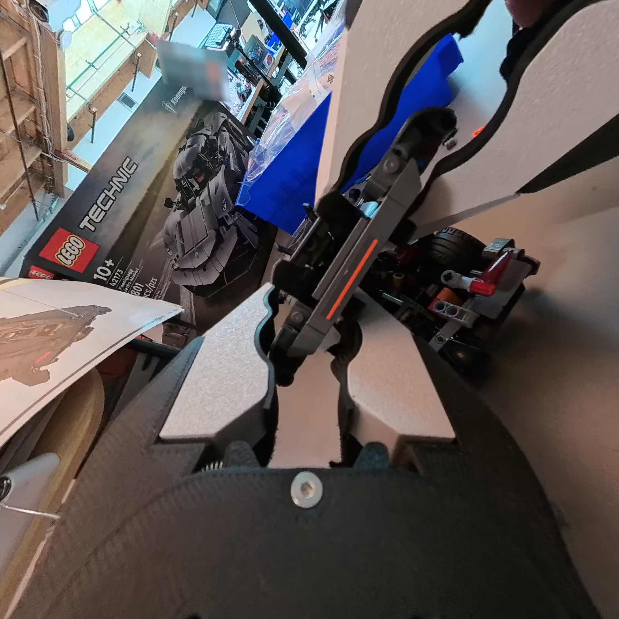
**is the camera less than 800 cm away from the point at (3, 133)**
Yes

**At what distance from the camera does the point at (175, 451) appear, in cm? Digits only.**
5.9

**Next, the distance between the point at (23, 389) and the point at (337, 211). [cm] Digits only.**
21.4

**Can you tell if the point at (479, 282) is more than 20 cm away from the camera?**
No

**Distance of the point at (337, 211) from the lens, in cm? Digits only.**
10.1

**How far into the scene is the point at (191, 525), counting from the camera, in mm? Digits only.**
45

